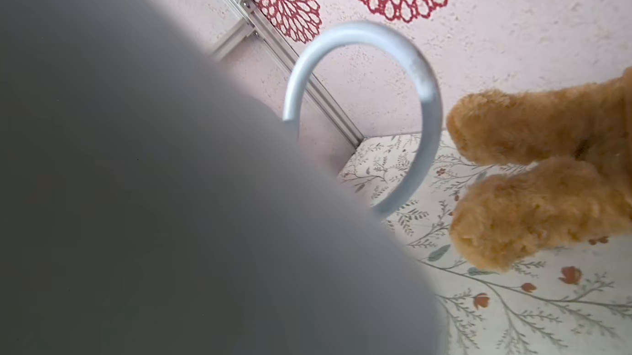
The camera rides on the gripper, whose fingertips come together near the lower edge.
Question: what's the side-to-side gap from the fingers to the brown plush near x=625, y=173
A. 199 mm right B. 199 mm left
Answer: A

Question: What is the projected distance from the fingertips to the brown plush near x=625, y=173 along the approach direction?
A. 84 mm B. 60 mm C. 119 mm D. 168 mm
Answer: C

